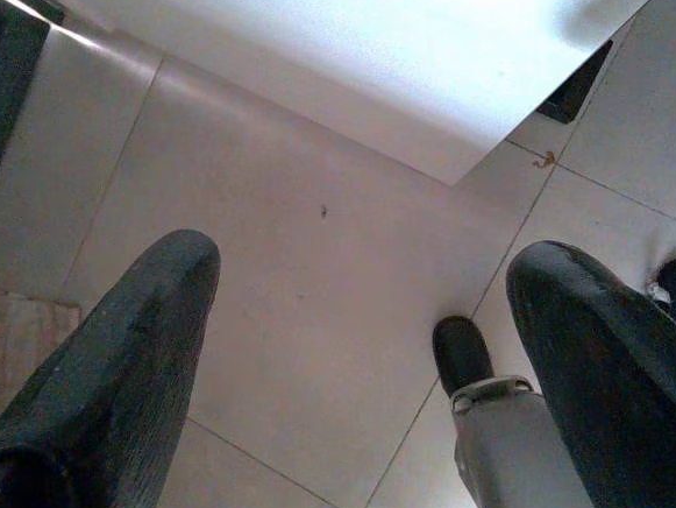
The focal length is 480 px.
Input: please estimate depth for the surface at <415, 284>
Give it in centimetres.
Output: Roughly 64.0 centimeters
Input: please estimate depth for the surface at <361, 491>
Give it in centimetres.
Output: Roughly 65.7 centimeters
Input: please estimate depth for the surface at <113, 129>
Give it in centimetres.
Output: Roughly 71.3 centimeters
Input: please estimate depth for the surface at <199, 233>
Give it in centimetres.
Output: Roughly 10.3 centimeters
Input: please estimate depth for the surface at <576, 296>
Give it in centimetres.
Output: Roughly 7.9 centimeters
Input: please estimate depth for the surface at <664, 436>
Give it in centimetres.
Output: Roughly 6.2 centimeters
